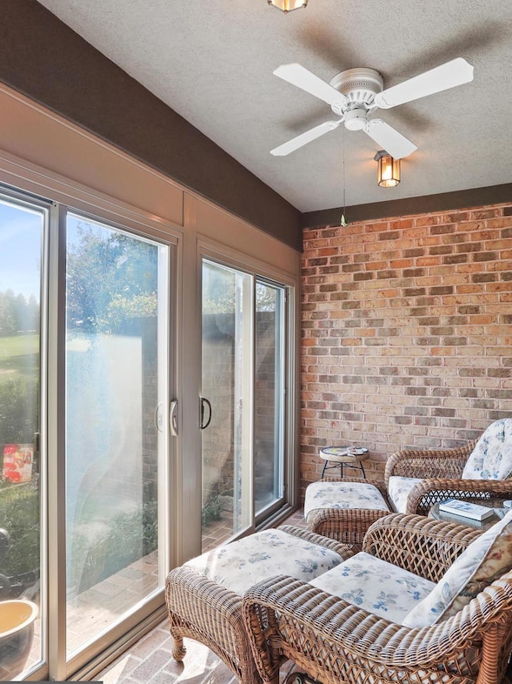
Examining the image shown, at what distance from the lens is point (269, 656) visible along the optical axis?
5.15 feet

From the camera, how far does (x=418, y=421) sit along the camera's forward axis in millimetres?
3700

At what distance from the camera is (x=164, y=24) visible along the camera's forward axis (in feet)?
5.91

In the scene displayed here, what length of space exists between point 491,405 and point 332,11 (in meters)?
2.88

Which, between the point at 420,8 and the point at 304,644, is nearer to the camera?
the point at 304,644

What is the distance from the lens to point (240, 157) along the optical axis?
3.03m

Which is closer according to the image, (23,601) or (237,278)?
(23,601)

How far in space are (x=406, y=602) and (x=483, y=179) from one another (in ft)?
9.85

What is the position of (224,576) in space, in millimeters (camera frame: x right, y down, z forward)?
(-129, 971, 1878)

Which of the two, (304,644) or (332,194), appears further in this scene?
(332,194)

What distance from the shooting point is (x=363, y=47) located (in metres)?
1.91

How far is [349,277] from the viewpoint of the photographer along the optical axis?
402 centimetres

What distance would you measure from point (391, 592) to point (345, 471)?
7.80 feet

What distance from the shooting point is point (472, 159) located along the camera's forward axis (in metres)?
3.02

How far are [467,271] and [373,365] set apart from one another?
1051 millimetres

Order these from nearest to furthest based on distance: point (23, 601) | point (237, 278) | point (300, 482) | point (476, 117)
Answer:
point (23, 601), point (476, 117), point (237, 278), point (300, 482)

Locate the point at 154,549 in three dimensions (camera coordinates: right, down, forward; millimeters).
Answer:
(-542, 1106, 2424)

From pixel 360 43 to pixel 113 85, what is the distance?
1070 mm

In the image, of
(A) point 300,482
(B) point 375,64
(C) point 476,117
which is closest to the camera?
(B) point 375,64

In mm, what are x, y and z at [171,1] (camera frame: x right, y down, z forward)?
(-306, -1236, 1684)

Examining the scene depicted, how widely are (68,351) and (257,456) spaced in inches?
81.7

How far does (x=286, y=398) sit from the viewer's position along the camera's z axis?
402 cm

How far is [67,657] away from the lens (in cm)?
184
